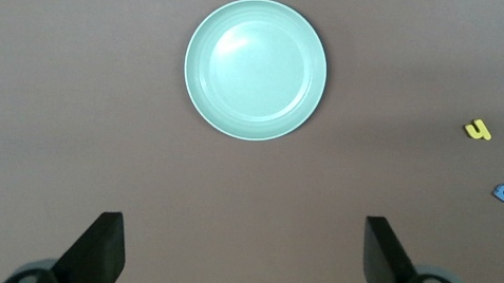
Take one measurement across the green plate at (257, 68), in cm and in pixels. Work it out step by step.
Real size ≈ 20.1 cm
Edge pixels: (184, 69), (327, 69)
Size in the image = 327 − 184 = 143 px
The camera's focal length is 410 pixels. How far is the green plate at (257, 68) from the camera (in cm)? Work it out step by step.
Depth = focal length × real size ÷ size in the image = 410 × 20.1 ÷ 143 = 57.6 cm
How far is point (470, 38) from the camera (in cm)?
57.9
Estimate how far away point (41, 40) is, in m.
0.61
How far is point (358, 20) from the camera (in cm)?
58.4
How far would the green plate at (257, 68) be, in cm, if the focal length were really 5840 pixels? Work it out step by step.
Depth = focal length × real size ÷ size in the image = 5840 × 20.1 ÷ 143 = 820.9 cm
